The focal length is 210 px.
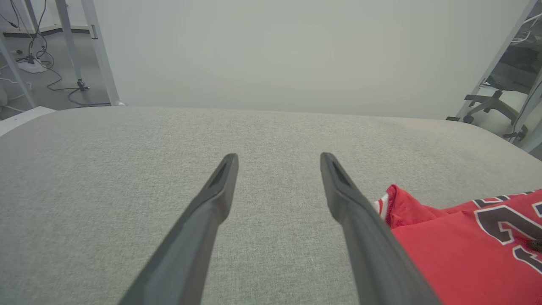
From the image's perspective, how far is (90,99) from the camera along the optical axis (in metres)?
0.979

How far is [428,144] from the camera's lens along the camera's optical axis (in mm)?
375

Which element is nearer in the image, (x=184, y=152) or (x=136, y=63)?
(x=184, y=152)

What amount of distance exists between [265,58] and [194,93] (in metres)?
0.220

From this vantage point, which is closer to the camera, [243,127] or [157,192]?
[157,192]

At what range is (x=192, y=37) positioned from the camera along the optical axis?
0.495 meters

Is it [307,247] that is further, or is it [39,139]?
[39,139]

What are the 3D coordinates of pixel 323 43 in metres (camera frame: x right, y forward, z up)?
(0.137, 0.527, 0.263)

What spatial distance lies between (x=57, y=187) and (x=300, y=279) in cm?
24.9

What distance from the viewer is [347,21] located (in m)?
0.502

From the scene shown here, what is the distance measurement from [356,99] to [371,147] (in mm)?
344

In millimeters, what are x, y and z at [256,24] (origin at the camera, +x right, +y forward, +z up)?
(-32, 490, 291)

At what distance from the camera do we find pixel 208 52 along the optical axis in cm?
51.8

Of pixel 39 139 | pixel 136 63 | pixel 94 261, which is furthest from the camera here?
pixel 136 63

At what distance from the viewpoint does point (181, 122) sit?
0.326 metres

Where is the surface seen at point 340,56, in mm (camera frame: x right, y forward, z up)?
(187, 549, 240)

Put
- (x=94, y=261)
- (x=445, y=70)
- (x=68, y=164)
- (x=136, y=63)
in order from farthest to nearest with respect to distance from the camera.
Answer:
1. (x=445, y=70)
2. (x=136, y=63)
3. (x=68, y=164)
4. (x=94, y=261)

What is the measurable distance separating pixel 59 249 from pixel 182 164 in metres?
0.125

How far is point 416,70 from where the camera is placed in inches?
23.27

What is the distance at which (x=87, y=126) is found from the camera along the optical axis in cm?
28.9

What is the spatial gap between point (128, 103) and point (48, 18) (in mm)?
2141

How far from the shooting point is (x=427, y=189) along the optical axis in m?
0.265

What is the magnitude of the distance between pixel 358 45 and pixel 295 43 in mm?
168
